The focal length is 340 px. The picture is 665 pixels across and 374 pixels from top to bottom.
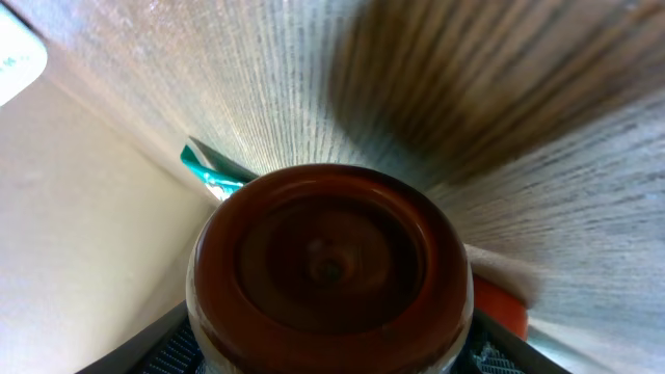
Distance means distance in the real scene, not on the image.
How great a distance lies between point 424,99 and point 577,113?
0.084ft

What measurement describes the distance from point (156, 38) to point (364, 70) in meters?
0.084

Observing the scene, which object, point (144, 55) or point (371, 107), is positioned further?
point (144, 55)

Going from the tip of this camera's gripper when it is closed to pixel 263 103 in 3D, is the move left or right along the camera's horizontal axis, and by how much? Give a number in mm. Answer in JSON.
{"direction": "left", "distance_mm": 22}

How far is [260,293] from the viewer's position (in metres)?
0.070

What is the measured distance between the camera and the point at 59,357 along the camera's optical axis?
0.683 meters

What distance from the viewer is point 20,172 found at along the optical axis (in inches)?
15.87

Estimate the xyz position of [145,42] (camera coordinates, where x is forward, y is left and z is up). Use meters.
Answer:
(0.121, 0.066, 0.052)

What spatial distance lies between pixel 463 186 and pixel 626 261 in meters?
0.040

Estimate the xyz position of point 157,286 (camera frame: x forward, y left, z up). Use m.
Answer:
(0.927, 0.476, -0.278)

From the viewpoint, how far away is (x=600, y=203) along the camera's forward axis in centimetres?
6.6

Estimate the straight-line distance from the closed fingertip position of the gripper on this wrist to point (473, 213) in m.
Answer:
0.051

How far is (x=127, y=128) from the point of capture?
39.1 centimetres

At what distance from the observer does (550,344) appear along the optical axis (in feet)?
0.649

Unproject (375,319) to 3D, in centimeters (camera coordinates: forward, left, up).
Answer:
(6.8, -0.9, -2.7)

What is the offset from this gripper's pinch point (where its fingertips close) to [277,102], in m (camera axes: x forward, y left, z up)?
(0.011, 0.016, 0.061)

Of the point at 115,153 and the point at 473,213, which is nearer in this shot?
the point at 473,213

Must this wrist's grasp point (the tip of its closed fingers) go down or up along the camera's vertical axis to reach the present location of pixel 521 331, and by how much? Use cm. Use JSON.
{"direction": "down", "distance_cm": 3.2}

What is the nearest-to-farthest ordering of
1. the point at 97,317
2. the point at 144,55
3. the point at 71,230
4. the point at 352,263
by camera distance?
the point at 352,263
the point at 144,55
the point at 71,230
the point at 97,317

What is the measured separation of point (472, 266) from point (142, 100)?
0.693 ft

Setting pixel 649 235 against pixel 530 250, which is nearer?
pixel 649 235

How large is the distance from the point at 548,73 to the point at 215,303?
0.067 meters

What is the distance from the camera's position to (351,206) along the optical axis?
84 millimetres

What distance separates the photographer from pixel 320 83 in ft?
0.272

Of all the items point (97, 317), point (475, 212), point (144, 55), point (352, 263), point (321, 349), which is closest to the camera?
point (321, 349)

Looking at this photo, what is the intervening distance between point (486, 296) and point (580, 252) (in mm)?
72

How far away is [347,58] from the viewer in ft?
0.226
